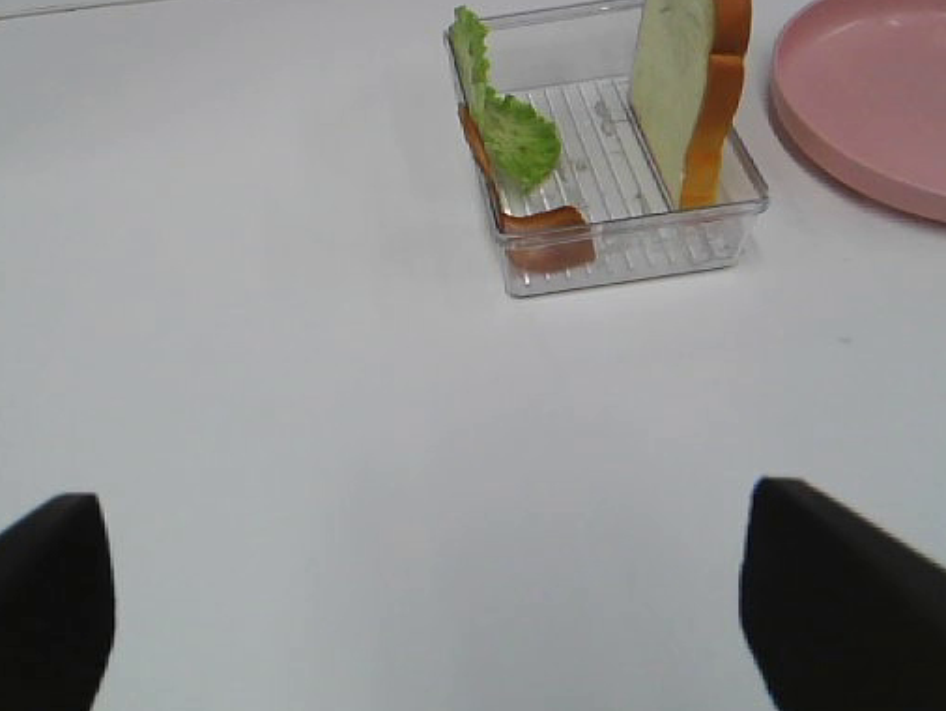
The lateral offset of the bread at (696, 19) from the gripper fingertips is 13.7 centimeters right.
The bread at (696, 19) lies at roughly 44.5 centimeters from the camera.
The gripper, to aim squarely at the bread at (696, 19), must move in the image up.
